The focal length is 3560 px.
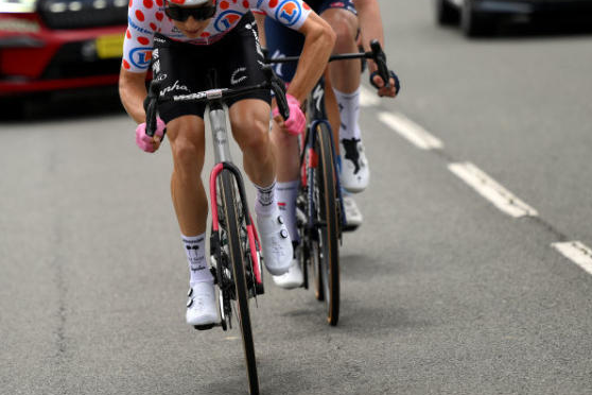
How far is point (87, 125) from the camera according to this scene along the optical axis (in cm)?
2717

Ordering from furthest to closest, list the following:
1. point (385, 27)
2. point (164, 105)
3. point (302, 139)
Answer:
point (385, 27) → point (302, 139) → point (164, 105)

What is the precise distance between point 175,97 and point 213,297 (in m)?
0.83

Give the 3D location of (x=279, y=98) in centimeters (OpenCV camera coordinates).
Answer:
(-6, -35, 1267)

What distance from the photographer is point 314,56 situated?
13169 millimetres

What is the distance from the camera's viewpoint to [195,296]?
42.8 feet

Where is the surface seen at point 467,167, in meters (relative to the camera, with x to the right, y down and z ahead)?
(1.02, -0.18, 21.22)

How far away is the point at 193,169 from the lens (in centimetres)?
1286

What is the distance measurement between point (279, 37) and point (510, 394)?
4199mm

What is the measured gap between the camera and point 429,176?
2096 centimetres

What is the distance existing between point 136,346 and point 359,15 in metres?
2.42

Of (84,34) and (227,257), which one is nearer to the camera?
(227,257)

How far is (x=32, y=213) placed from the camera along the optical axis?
20.4 m

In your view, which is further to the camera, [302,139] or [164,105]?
[302,139]

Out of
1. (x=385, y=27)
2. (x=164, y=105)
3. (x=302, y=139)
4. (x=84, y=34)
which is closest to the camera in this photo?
(x=164, y=105)

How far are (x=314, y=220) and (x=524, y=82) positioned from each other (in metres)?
13.5

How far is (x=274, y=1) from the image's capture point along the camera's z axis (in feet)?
42.7

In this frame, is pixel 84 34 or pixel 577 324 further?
pixel 84 34

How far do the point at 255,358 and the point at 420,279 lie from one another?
338cm

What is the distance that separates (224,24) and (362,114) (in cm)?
1354

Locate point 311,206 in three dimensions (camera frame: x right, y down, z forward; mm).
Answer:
(63, 37, 14542)

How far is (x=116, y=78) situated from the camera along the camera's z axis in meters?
27.8

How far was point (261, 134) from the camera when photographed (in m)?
13.0
